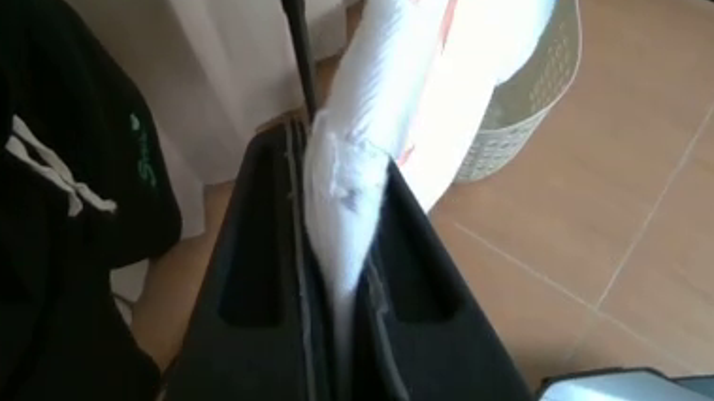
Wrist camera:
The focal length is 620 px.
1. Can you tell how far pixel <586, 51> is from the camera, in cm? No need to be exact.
It's roughly 151 cm from the lens.
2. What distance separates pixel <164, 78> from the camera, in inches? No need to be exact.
Somewhere near 39 in.
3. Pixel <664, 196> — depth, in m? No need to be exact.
Maybe 1.36 m.
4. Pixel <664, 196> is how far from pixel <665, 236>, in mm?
Straight line: 86 mm.
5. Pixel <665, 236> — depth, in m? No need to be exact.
Approximately 1.33 m.
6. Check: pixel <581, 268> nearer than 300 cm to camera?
yes
